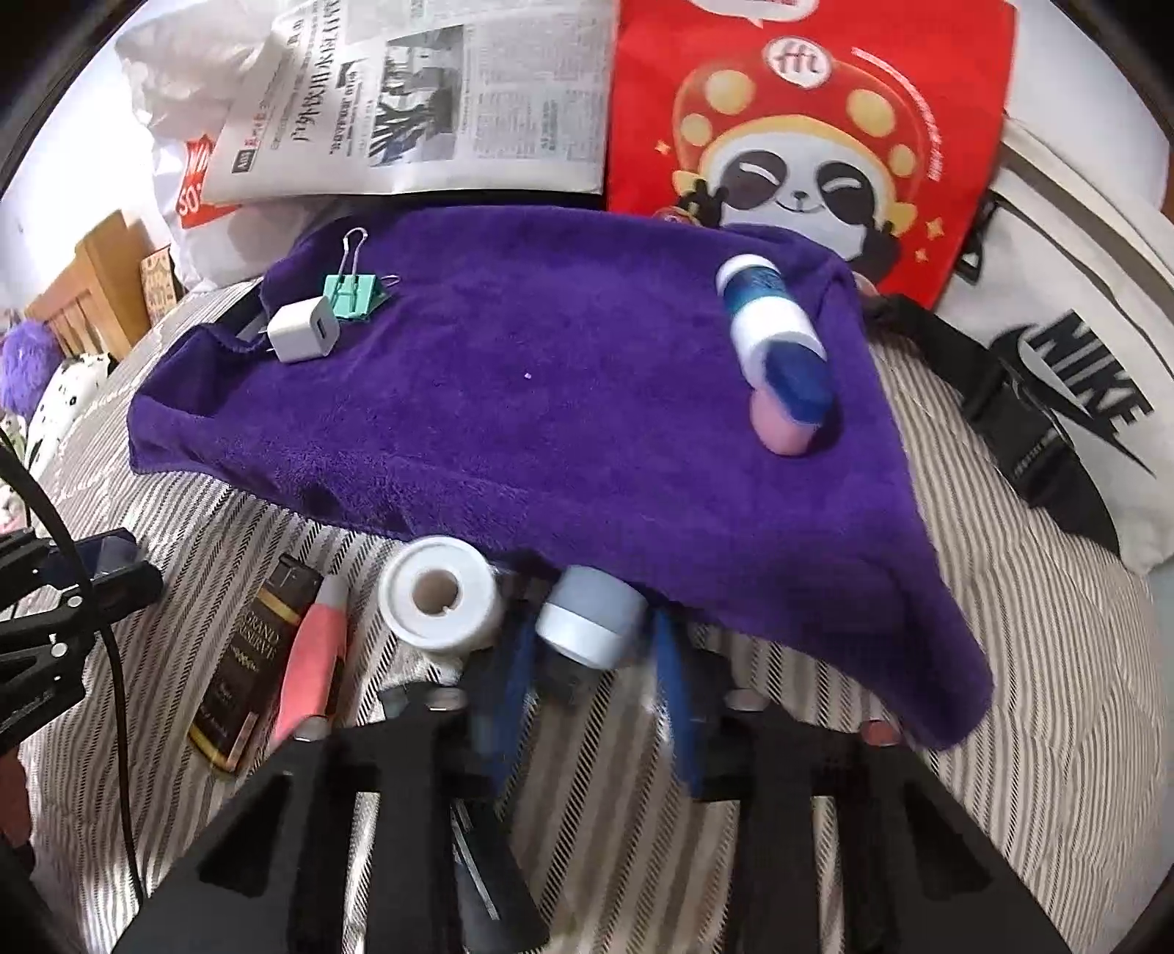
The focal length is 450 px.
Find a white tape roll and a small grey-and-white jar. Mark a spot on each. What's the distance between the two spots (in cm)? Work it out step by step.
White tape roll: at (440, 595), depth ≈ 10.4 cm
Small grey-and-white jar: at (591, 613), depth ≈ 10.7 cm
Gap in the image plane ≈ 3.7 cm
Depth gap = 10.7 - 10.4 = 0.3 cm
Distance = sqrt(gap in the image plane^2 + depth gap^2) = sqrt(3.7^2 + 0.3^2) = 3.7 cm
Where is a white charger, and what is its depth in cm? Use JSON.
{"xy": [302, 332], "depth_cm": 17.6}
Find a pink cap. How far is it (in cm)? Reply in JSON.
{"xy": [783, 427], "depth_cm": 14.9}
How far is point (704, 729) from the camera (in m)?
0.071
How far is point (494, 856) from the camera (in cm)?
8.1
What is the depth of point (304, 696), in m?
0.097
